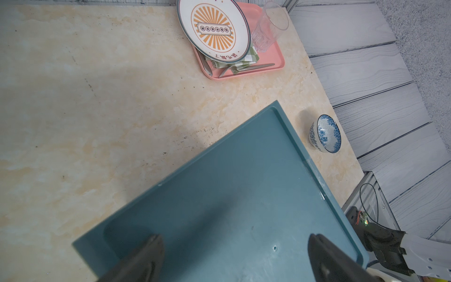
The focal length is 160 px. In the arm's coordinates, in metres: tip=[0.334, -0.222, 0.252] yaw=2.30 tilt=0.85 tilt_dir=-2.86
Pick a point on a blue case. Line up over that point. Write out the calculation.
Blue case: at (235, 212)
Spot straight below the gripper: (217, 230)
Offset right in the picture ≈ 0.016 m
Offset up in the picture ≈ 0.012 m
Picture right, in the arm's axes = (cos(yaw), sin(yaw)) = (cos(2.30), sin(2.30)) = (-0.666, 0.746)
Picture up, in the arm's axes = (-sin(yaw), cos(yaw)) = (-0.746, -0.666)
Move = offset right × picture right + offset up × picture up = 0.016 × (-0.666, 0.746) + 0.012 × (-0.746, -0.666) = (-0.020, 0.004) m
Goal = tip + move = (0.334, -0.222) + (-0.020, 0.004) = (0.314, -0.218) m
Length of the move = √((-0.020)² + 0.004²) = 0.02040 m
Lined up to begin with (within 0.02 m)? 0.02040 ≥ 0.02, so no
